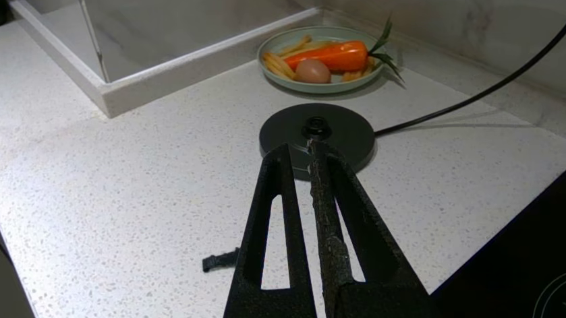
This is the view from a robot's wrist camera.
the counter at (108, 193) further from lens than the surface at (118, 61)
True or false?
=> false
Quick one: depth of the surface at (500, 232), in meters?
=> 0.414m
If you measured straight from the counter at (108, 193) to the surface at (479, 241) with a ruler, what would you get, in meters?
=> 0.386m
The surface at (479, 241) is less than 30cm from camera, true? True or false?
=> false
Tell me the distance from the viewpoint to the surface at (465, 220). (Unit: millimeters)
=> 429mm
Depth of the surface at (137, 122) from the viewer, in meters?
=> 0.583m
